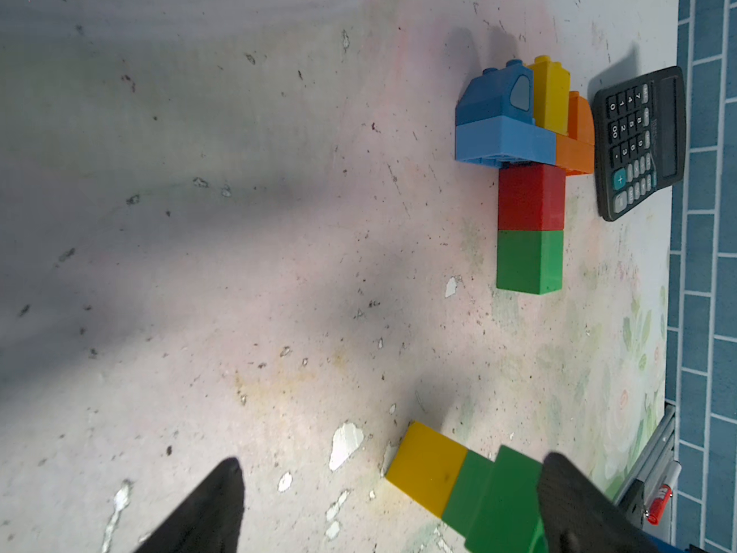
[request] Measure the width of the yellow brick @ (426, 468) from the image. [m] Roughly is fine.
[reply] 0.03 m
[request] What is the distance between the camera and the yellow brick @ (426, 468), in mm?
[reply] 191 mm
